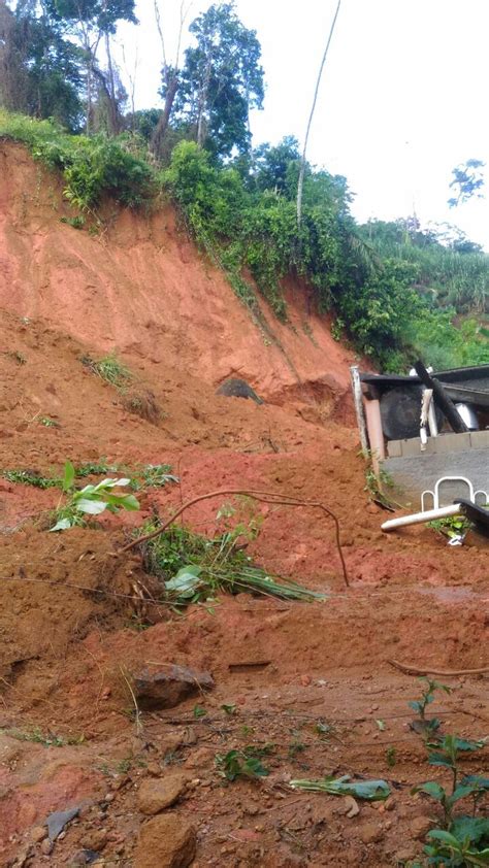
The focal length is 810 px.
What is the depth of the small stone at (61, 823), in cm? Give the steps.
Edges: (79, 807), (49, 839)
Actual size ≈ 13.7 cm
Size in pixels = √((79 - 49)² + (839 - 807)²) = 44 px
Distance from the camera = focal length × actual size / size in pixels = 810 × 13.7 / 44 = 252.2 cm
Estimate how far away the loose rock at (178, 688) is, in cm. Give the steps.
Edges: (134, 696), (213, 679)
Actual size ≈ 34.8 cm
Size in pixels = √((213 - 134)² + (696 - 679)²) = 81 px
Distance from the camera = focal length × actual size / size in pixels = 810 × 34.8 / 81 = 348.0 cm
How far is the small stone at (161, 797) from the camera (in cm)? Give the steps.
Edges: (136, 793), (185, 792)
Actual size ≈ 15.7 cm
Size in pixels = √((185 - 136)² + (793 - 792)²) = 49 px
Distance from the camera = focal length × actual size / size in pixels = 810 × 15.7 / 49 = 259.5 cm
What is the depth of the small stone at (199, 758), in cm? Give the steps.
Edges: (185, 768), (213, 751)
Actual size ≈ 11.9 cm
Size in pixels = √((213 - 185)² + (768 - 751)²) = 33 px
Distance from the camera = focal length × actual size / size in pixels = 810 × 11.9 / 33 = 292.1 cm
